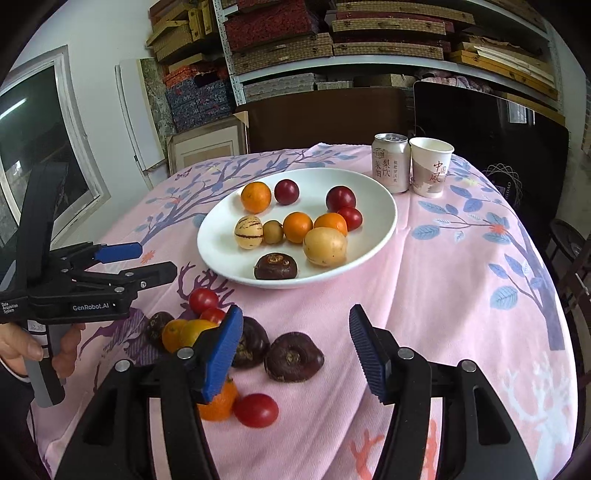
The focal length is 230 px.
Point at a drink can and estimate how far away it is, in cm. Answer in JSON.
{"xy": [390, 163], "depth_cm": 30.4}
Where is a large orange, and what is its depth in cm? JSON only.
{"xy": [256, 196], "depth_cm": 32.7}
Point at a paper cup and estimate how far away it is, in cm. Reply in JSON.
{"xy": [430, 166], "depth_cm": 27.5}
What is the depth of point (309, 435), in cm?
12.2
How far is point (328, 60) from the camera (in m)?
0.792
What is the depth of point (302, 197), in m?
0.358
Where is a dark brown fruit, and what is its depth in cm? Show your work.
Position in the image: (275, 266)
Opposite edges: (254, 266), (297, 266)
Apparent size = 297 - 254 = 43 px
True size ≈ 4.2 cm
Depth = focal length · true size / apparent size = 230 · 4.2 / 43 = 22.5 cm
